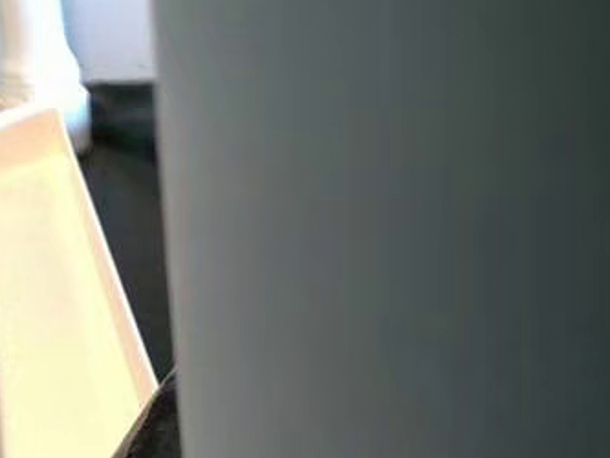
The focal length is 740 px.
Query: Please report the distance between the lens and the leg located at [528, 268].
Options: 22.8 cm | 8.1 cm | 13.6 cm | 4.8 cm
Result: 4.8 cm
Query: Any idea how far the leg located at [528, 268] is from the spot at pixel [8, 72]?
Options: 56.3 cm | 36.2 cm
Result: 56.3 cm
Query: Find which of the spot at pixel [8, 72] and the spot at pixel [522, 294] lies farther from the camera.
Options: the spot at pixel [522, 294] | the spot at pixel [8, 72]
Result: the spot at pixel [8, 72]
